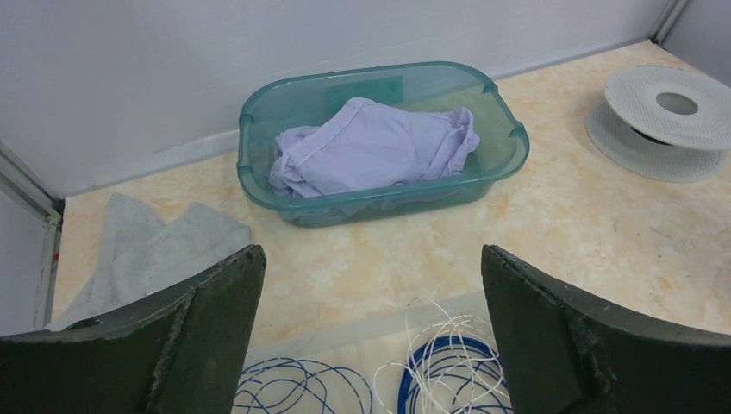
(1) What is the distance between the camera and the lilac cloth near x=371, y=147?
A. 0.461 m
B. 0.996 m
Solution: A
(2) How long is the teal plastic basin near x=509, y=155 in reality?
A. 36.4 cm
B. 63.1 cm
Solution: A
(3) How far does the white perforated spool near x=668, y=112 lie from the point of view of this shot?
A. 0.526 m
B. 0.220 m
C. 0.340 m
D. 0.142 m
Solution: A
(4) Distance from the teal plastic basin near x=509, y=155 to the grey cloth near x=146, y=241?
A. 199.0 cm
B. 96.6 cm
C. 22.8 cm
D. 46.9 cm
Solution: D
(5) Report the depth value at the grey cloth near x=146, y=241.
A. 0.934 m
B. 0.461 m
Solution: B
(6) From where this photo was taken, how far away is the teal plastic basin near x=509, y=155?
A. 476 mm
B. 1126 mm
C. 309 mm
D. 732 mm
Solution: A
